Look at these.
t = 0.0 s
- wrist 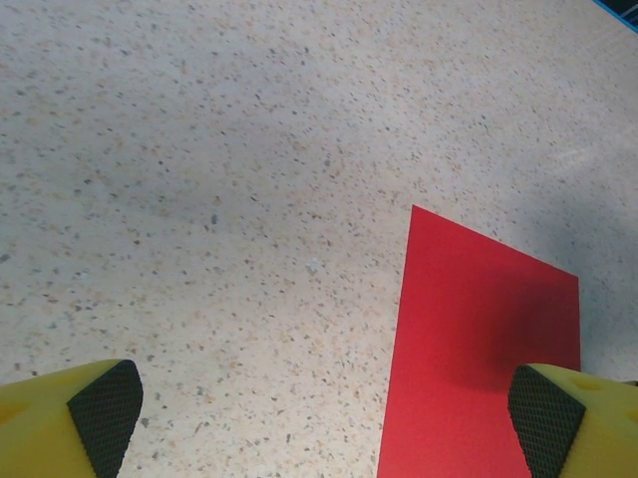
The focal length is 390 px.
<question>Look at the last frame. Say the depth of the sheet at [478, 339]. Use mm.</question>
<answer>280 mm.</answer>
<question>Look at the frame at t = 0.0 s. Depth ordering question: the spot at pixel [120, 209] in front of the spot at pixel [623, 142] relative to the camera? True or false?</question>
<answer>True.</answer>
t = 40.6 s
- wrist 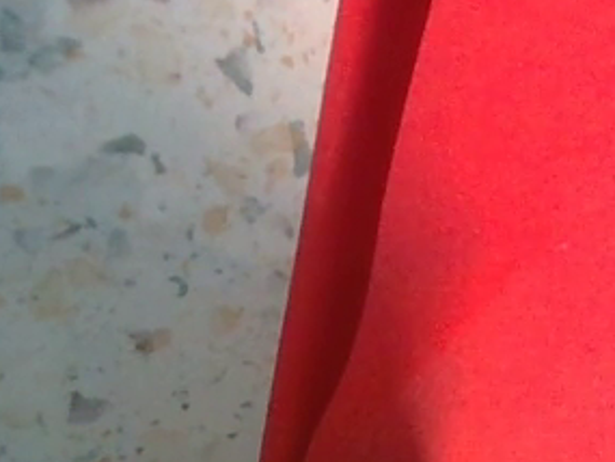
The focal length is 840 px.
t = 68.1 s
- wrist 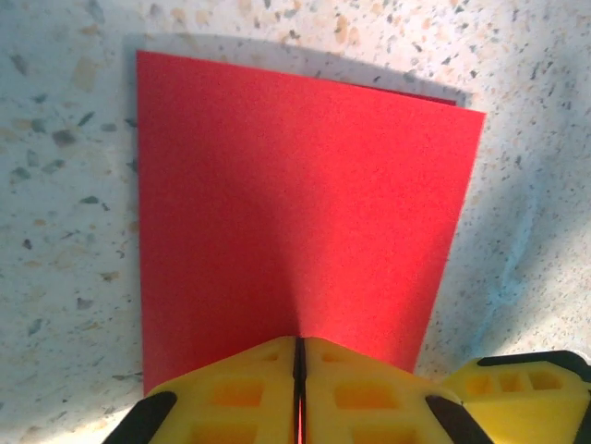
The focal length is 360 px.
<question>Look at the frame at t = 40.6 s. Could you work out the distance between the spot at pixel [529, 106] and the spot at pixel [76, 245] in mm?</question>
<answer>44 mm.</answer>
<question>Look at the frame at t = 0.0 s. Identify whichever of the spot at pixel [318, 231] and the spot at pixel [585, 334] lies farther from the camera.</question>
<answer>The spot at pixel [585, 334].</answer>
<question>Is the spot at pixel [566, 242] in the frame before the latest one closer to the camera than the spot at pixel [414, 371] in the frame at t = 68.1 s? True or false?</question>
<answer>True.</answer>
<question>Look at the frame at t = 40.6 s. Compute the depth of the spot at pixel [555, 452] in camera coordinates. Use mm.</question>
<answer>97 mm.</answer>
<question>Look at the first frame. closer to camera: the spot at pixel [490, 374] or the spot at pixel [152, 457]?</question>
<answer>The spot at pixel [152, 457].</answer>
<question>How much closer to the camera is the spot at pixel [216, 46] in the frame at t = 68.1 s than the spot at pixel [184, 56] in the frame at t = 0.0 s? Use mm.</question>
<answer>160 mm.</answer>
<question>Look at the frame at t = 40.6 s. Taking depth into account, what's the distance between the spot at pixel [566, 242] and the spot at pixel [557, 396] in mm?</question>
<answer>19 mm.</answer>
